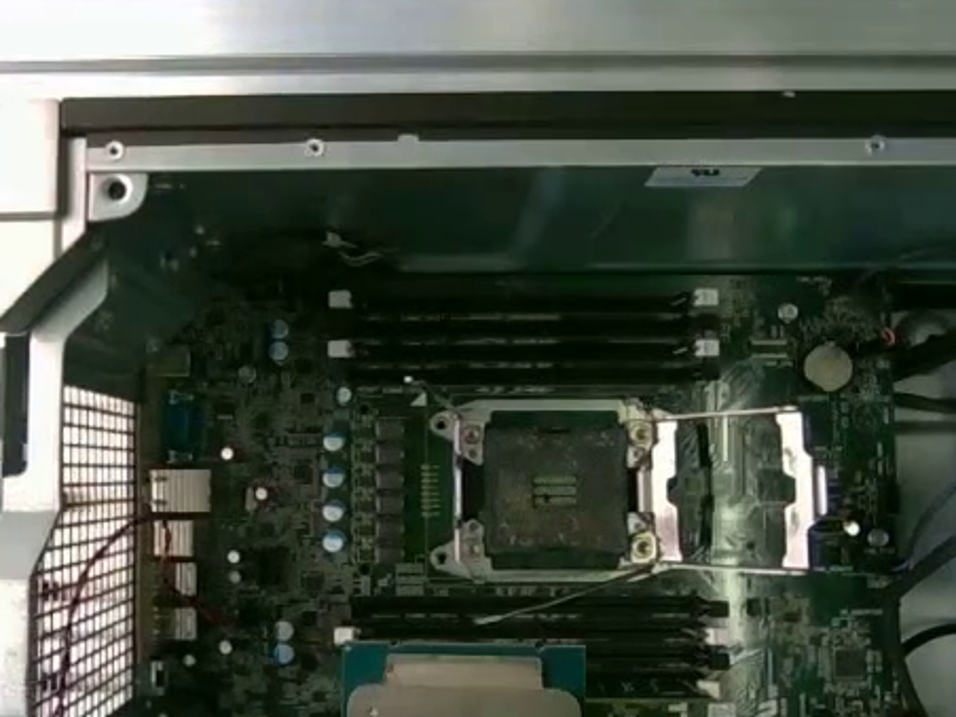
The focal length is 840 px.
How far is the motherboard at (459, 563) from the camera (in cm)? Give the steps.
True size ~ 30.1 cm
Edges: (151, 559), (891, 570)
Apparent size = sqrt((891 - 151)**2 + (570 - 559)**2) = 740 px
Depth = focal length * true size / apparent size = 840 * 30.1 / 740 = 34.2 cm
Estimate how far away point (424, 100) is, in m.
0.205
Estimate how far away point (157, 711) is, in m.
0.323
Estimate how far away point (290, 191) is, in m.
0.233
